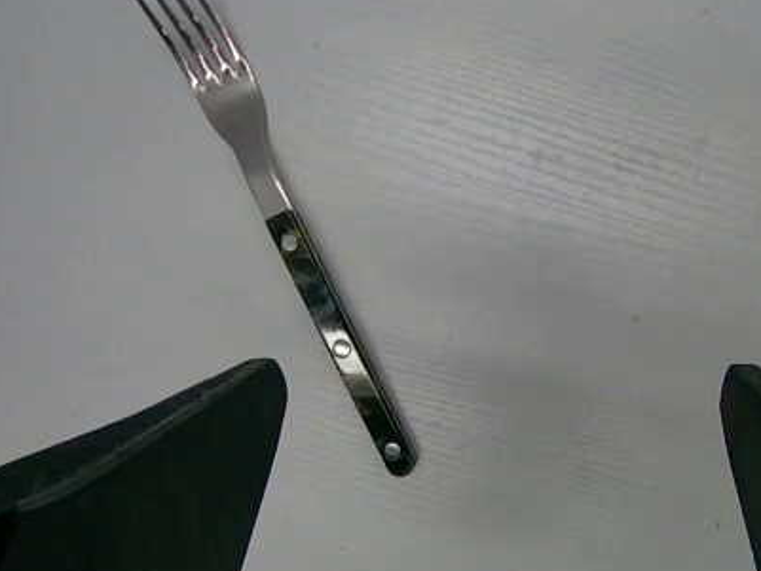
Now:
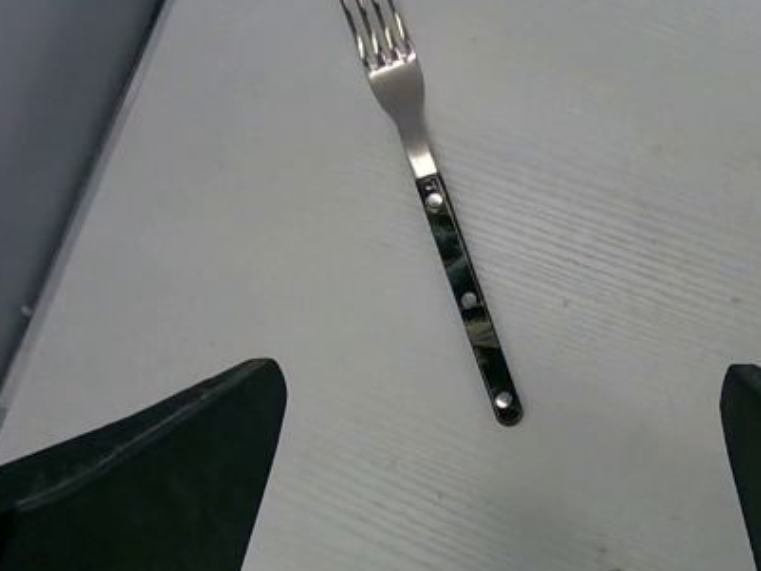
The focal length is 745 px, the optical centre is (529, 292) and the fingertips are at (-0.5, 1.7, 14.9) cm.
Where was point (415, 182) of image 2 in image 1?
[264, 222]
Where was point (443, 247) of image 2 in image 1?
[305, 294]
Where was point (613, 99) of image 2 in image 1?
[482, 102]
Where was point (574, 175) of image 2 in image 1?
[445, 194]
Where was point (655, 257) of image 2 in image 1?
[544, 278]
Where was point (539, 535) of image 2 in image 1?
out of view
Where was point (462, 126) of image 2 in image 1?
[313, 148]
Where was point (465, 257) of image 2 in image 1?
[332, 302]
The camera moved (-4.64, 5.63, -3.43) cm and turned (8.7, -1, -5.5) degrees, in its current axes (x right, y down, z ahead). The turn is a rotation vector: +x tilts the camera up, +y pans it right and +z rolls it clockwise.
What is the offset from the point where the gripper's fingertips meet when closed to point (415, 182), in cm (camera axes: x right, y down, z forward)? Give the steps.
In image 1: (264, 222)
Lens distortion: small
Without the rotation = (264, 222) rotated by (-8.7, 1, 5.5) degrees = (282, 311)
Shift in x = 282 − 415 = -133 px
Pixels from centre = 282 − 529 = -247 px
Depth = (focal length × move right − pixels from centre × move ahead) ÷ shift = (745 × (-4.64) − (-247) × (-3.43)) ÷ (-133) = (-3456.8 − 847.21) ÷ (-133) = -4304.01 ÷ (-133) = 32.4 cm
Right of the camera = (x − centre x) × depth ÷ focal length = (415 − 529) × 32.4 ÷ 745 = -5.0 cm
Down from the camera = (y − centre y) × depth ÷ focal length = (182 − 292) × 32.4 ÷ 745 = -4.8 cm
Offset = (right, down, depth) − fingertips = (-5.0, -4.8, 32.4) − (-0.5, 1.7, 14.9) = (-4.5, -6.5, 17.5) cm
Between the fingers? no
